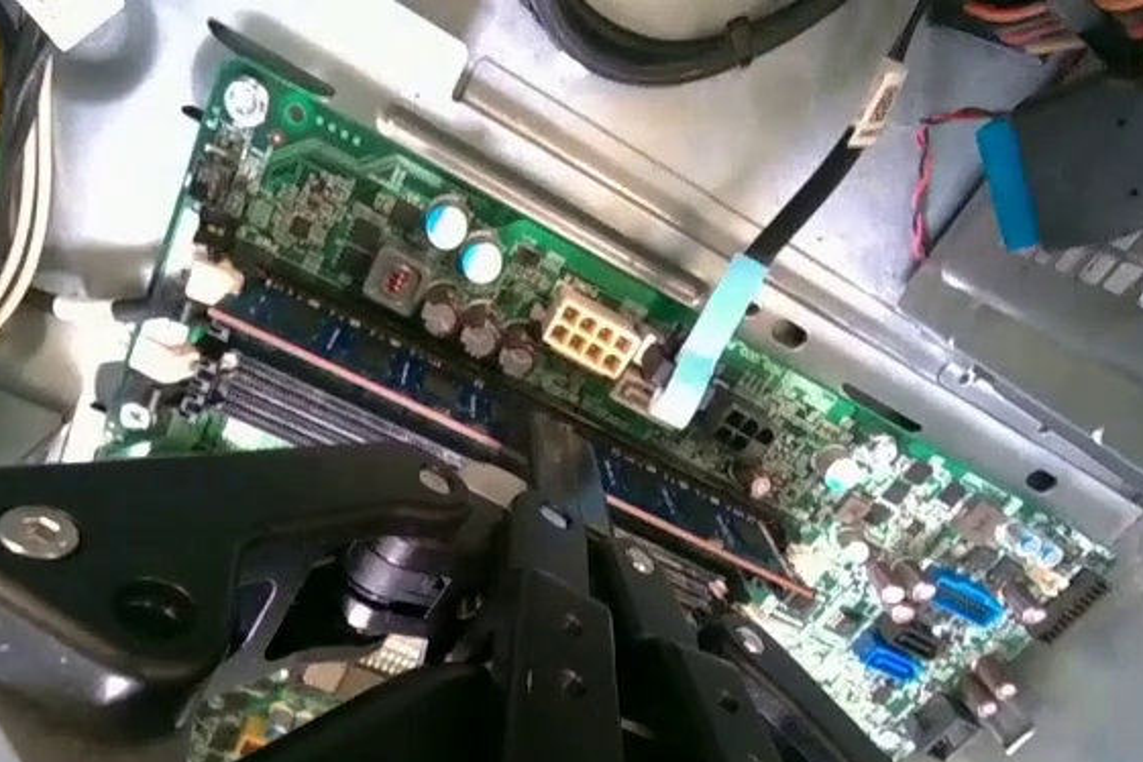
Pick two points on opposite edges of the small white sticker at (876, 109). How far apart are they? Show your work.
Physical size ≈ 1.6 cm
Edges: (860, 147), (897, 62)
Apparent size = sqrt((897 - 860)^2 + (147 - 62)^2) = 93 px
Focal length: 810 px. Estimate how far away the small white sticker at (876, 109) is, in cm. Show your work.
Depth = focal length * physical size / apparent size = 810 * 1.6 / 93 = 13.9 cm
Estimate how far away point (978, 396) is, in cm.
19.6
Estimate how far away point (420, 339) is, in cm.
16.5
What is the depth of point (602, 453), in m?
0.175
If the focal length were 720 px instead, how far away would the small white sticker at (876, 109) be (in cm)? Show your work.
Depth = focal length * physical size / apparent size = 720 * 1.6 / 93 = 12.4 cm
